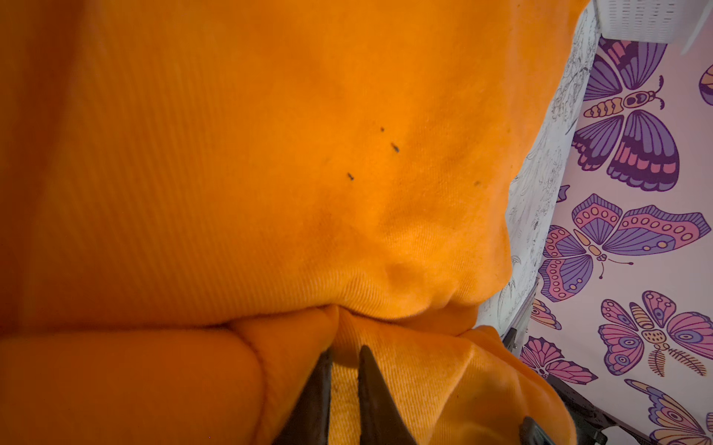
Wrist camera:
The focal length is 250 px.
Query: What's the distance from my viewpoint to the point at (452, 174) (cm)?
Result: about 11.8 centimeters
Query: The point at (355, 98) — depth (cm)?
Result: about 8.2 centimeters
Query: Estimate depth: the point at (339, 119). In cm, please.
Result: about 8.1 centimeters
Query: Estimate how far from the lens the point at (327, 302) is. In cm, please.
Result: about 9.4 centimeters
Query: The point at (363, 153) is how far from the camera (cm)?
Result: about 9.0 centimeters
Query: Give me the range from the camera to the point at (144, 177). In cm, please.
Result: about 5.4 centimeters
